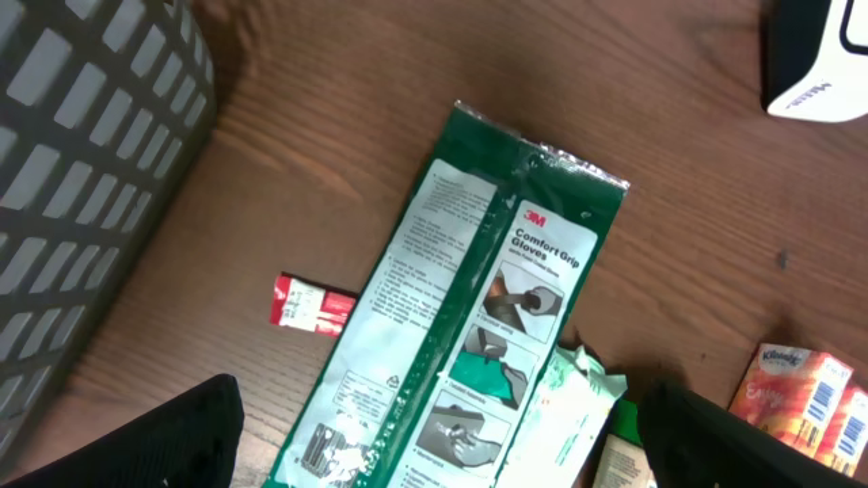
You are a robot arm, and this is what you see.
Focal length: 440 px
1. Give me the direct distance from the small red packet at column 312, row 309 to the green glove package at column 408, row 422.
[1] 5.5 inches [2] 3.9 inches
[2]
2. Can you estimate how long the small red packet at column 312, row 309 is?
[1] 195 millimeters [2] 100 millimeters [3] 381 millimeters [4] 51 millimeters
[4]
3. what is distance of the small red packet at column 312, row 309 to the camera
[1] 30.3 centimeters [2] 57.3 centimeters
[1]
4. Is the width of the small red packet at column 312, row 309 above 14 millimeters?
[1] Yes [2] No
[1]
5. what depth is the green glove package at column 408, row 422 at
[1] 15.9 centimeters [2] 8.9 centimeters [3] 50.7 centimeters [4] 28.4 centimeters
[4]
